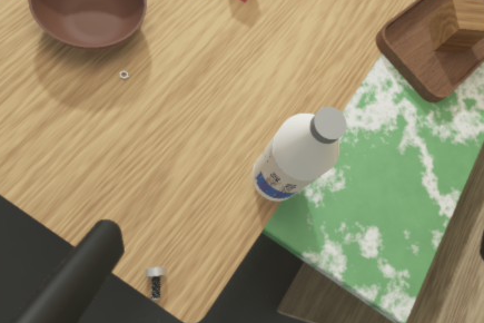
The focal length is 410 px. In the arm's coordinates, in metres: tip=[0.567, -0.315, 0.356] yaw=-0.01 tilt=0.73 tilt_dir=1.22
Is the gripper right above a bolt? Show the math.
Bolt: pixel (156, 279)
Going straight down, the gripper lands at: (204, 268)
Error right in the picture: about -0.052 m
Error up in the picture: about -0.012 m
Picture right, in the arm's axes = (cos(yaw), sin(yaw)) = (cos(-0.01), sin(-0.01)) = (1.000, -0.010)
Picture up, in the arm's axes = (-sin(yaw), cos(yaw)) = (0.010, 1.000)
Move = error right * picture right + error up * picture up = -0.052 * (1.000, -0.010) + (-0.012) * (0.010, 1.000) = (-0.052, -0.011) m
Target = tip + move = (0.567, -0.315) + (-0.052, -0.011) = (0.515, -0.326) m
Distance to move = sqrt((-0.052)^2 + (-0.011)^2) = 0.053 m
Lined up (within 0.02 m)? 0.053 >= 0.02, so no
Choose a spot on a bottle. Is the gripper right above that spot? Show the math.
Bottle: pixel (299, 154)
Going straight down, the gripper lands at: (204, 268)
Error right in the picture: about 0.069 m
Error up in the picture: about 0.100 m
Picture right, in the arm's axes = (cos(yaw), sin(yaw)) = (cos(-0.01), sin(-0.01)) = (1.000, -0.010)
Picture up, in the arm's axes = (-sin(yaw), cos(yaw)) = (0.010, 1.000)
Move = error right * picture right + error up * picture up = 0.069 * (1.000, -0.010) + 0.100 * (0.010, 1.000) = (0.070, 0.099) m
Target = tip + move = (0.567, -0.315) + (0.070, 0.099) = (0.637, -0.216) m
Distance to move = sqrt(0.070^2 + 0.099^2) = 0.121 m
Lined up (within 0.02 m)? 0.121 >= 0.02, so no
